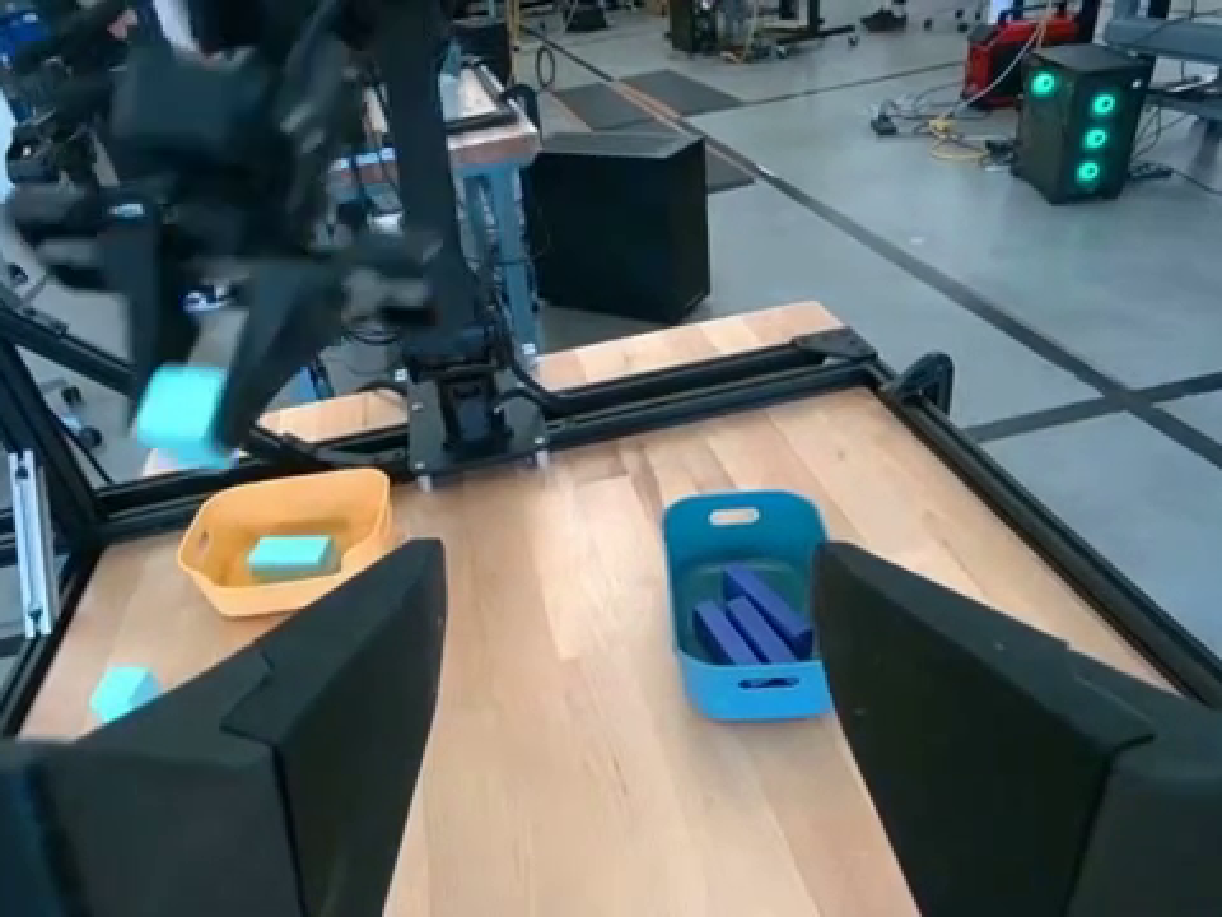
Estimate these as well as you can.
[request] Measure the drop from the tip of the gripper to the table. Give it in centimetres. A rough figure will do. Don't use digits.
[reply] thirty-four centimetres
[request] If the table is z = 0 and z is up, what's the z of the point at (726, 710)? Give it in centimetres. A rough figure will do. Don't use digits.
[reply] two centimetres
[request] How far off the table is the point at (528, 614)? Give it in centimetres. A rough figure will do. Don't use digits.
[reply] zero centimetres
